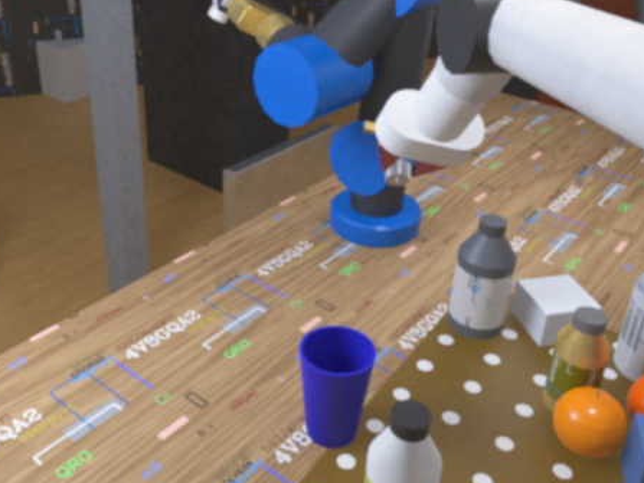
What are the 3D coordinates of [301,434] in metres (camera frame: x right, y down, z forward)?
(-0.020, 0.187, 0.729)

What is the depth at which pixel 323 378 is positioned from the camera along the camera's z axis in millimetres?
660

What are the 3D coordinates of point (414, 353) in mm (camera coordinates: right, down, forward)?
(103, 125, 841)

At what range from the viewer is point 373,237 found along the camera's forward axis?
101.9 centimetres

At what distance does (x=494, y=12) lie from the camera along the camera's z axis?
0.545 metres

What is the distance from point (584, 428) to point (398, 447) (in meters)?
0.235

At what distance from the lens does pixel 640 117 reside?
0.380 m

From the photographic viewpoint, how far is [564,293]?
2.884 ft

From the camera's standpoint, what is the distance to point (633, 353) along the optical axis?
80.7cm

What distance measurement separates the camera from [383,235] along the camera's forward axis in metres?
1.018

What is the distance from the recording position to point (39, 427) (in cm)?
71.4

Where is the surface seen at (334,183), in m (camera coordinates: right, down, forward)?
(0.021, -0.095, 1.196)

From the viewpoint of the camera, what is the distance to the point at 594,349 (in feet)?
2.391
